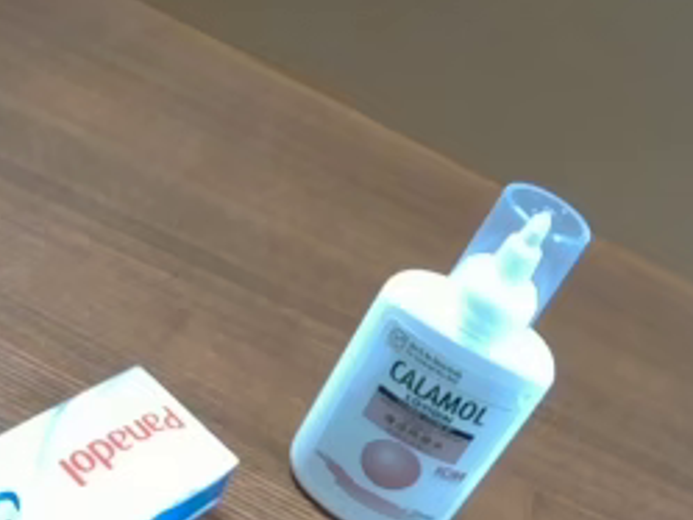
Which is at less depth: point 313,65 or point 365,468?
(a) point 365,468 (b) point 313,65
a
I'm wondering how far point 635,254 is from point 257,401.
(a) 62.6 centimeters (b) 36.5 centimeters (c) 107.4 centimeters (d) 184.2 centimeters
b
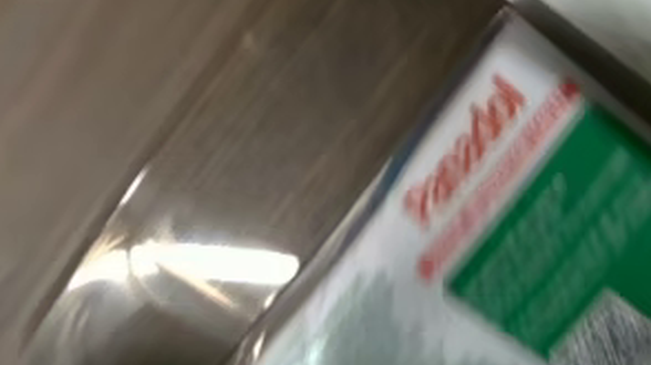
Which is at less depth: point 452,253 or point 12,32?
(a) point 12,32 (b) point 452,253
b
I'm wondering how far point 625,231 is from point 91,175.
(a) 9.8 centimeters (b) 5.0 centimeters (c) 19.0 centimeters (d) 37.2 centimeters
a
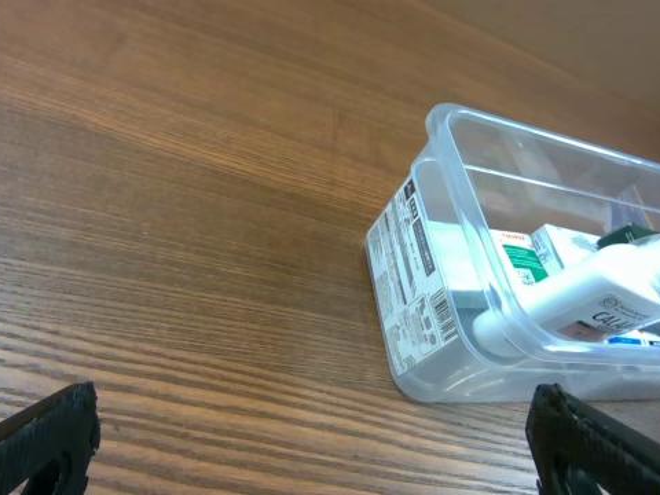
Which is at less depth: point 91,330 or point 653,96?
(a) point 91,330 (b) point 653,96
a
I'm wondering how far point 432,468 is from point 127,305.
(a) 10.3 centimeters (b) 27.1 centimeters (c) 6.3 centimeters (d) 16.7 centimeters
d
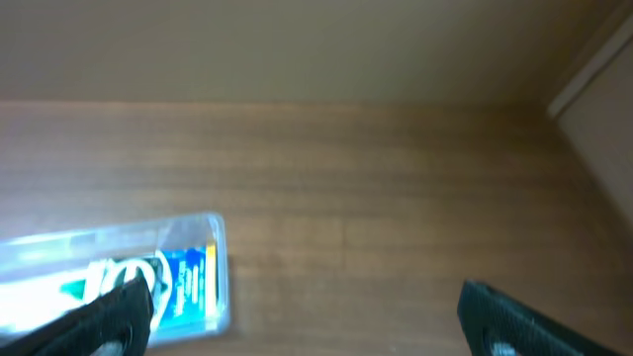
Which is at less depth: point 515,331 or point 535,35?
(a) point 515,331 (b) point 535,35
a
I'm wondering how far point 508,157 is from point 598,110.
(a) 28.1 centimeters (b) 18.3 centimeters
b
